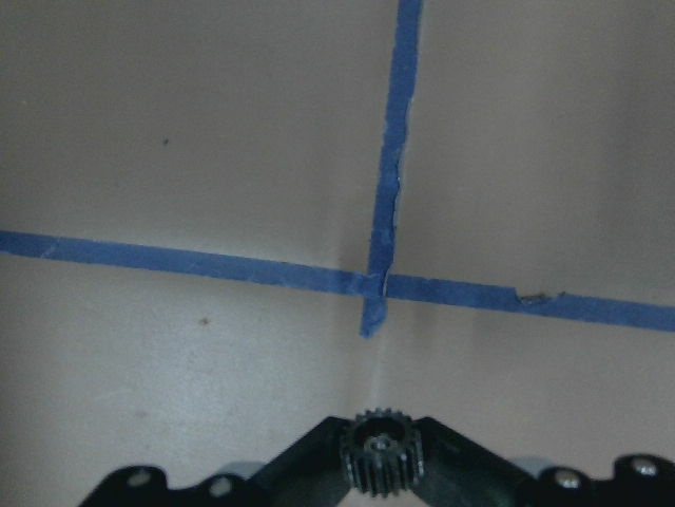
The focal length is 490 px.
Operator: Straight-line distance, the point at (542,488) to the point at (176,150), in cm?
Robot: 17.3 centimetres
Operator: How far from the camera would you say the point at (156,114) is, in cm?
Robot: 19.8 centimetres
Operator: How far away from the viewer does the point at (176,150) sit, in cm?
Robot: 19.9 centimetres
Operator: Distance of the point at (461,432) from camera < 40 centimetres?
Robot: yes
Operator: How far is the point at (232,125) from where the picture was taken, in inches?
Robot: 7.7 inches
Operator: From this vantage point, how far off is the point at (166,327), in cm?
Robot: 20.8 centimetres
